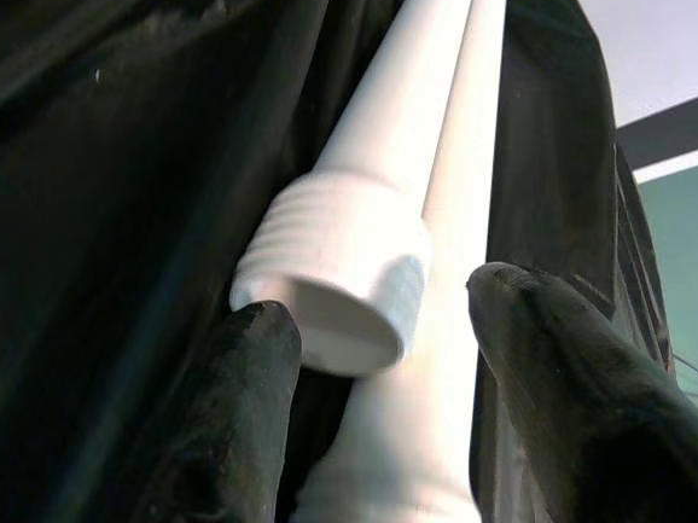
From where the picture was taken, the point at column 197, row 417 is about 63 millimetres away.
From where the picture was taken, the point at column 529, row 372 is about 75 millimetres away.
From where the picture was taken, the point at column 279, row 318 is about 94 millimetres away.
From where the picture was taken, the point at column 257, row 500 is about 65 millimetres away.
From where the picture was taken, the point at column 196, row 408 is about 65 millimetres away.
